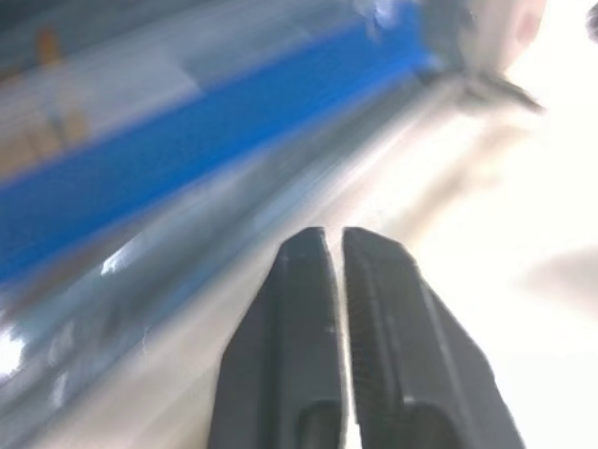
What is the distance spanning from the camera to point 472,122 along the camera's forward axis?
233 mm

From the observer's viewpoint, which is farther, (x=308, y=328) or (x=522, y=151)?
(x=522, y=151)

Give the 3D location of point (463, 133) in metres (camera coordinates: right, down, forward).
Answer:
(0.073, -0.041, 0.229)

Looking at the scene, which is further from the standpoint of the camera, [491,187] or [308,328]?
[491,187]

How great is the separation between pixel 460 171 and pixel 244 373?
0.17 metres

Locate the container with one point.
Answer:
(142,146)

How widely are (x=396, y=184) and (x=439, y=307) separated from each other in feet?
0.46

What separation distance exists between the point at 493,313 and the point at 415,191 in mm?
57

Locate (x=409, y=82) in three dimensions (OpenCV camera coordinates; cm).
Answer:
(5.1, -6.5, 23.5)

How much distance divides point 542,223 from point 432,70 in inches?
3.51

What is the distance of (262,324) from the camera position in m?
0.07

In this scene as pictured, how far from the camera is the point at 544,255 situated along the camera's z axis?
0.637 ft

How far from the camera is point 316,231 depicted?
91 mm

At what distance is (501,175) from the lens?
0.712ft

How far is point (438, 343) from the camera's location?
0.07 metres

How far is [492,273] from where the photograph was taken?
19.1 centimetres

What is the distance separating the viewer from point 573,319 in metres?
0.18
